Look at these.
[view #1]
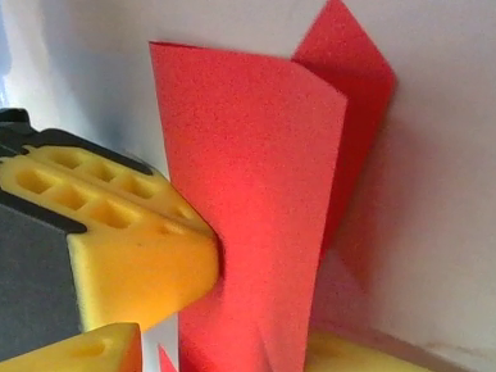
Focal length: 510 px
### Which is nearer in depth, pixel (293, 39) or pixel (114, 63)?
Between pixel (293, 39) and pixel (114, 63), the lens is nearest to pixel (293, 39).

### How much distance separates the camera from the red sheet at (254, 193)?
The red sheet at (254, 193) lies at roughly 109 millimetres from the camera.

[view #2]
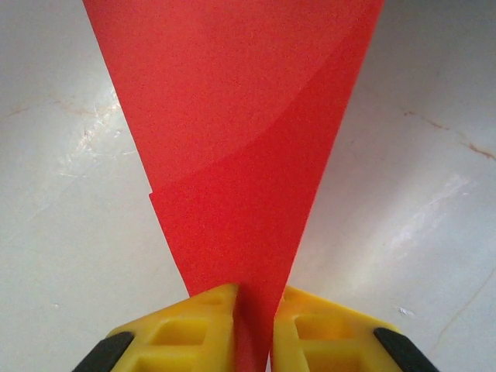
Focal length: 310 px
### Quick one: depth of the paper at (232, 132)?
From the lens, the paper at (232, 132) is about 102 millimetres away.

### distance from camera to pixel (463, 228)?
The picture puts pixel (463, 228) at a depth of 103 millimetres.

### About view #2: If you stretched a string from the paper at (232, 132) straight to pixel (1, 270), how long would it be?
Between the paper at (232, 132) and pixel (1, 270), the distance is 105 millimetres.

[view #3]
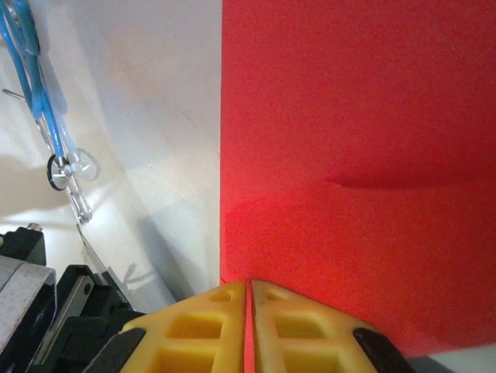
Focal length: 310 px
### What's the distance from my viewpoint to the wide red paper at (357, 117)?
The distance from the camera to the wide red paper at (357, 117) is 51 millimetres.

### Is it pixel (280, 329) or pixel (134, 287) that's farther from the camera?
Comparing pixel (134, 287) and pixel (280, 329), the more distant object is pixel (134, 287).

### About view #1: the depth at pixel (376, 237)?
The picture puts pixel (376, 237) at a depth of 89 millimetres.

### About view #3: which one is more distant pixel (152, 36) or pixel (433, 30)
For pixel (152, 36) versus pixel (433, 30), the deeper object is pixel (152, 36).

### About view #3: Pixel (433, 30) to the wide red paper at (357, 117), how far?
The vector from pixel (433, 30) to the wide red paper at (357, 117) has a length of 16 millimetres.

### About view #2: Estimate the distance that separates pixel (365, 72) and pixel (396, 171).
As the crow flies, pixel (365, 72) to pixel (396, 171) is 35 millimetres.

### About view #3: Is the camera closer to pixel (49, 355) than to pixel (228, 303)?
no

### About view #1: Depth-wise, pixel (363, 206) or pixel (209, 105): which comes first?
Checking pixel (363, 206) against pixel (209, 105), the one with less depth is pixel (363, 206).

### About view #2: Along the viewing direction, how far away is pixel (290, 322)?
The camera sees pixel (290, 322) at a depth of 68 millimetres.

